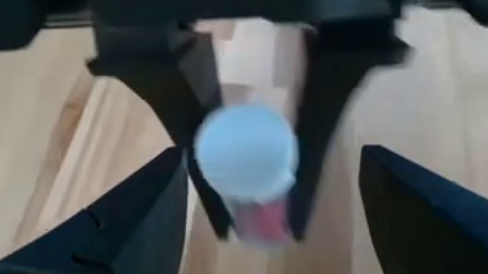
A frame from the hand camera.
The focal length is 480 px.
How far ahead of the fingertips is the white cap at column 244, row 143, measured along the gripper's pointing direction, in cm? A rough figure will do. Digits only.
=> 2
